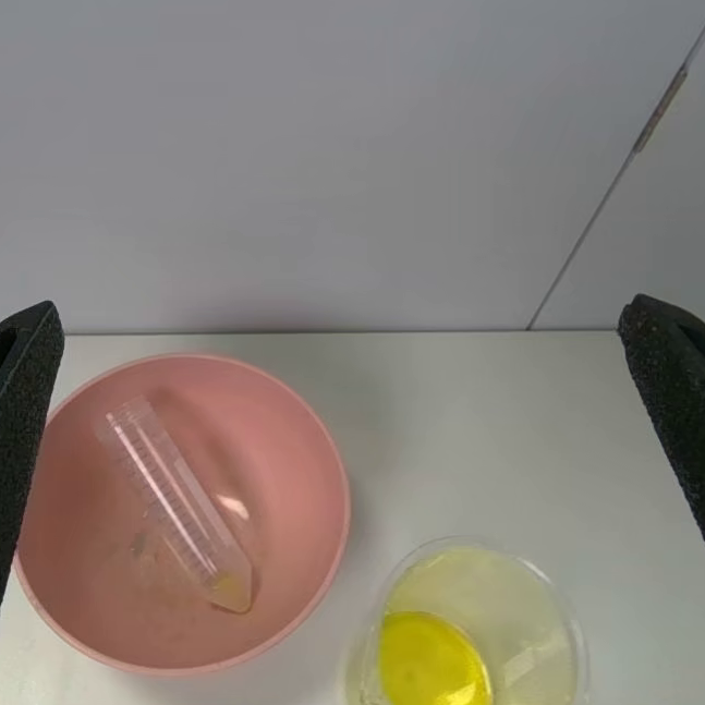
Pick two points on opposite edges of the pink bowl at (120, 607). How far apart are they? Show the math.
True size ≈ 14.8 cm
Opposite edges: (151, 672), (225, 357)
Apparent size = √((225 − 151)² + (672 − 357)²) = 324 px
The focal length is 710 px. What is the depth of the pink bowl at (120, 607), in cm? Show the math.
Depth = focal length × true size ÷ apparent size = 710 × 14.8 ÷ 324 = 32.4 cm
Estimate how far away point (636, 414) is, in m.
0.442
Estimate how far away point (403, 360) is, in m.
0.453
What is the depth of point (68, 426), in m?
0.339
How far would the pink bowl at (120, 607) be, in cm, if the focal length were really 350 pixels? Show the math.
Depth = focal length × true size ÷ apparent size = 350 × 14.8 ÷ 324 = 16.0 cm
